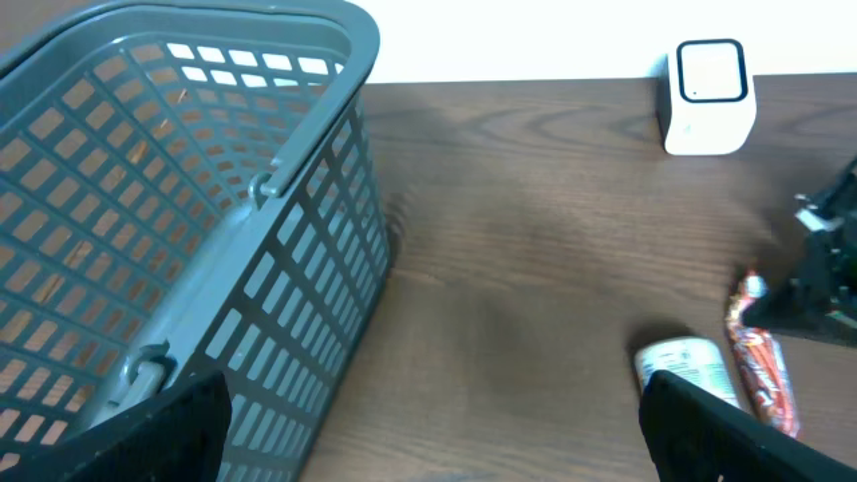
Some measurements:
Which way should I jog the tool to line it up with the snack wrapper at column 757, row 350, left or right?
Right, no doubt.
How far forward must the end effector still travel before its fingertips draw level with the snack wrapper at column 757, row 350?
Around 24.0 cm to go.
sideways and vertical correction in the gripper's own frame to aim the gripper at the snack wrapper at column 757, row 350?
Move 29.8 cm to the right and 19.1 cm down.
